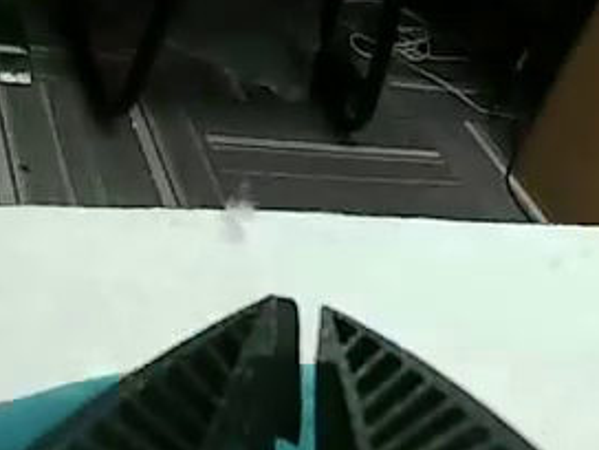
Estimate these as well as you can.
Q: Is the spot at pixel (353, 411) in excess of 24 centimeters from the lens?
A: No.
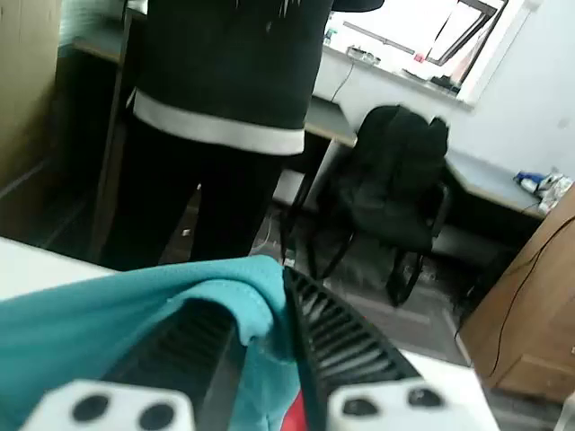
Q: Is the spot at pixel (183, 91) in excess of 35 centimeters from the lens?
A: Yes.
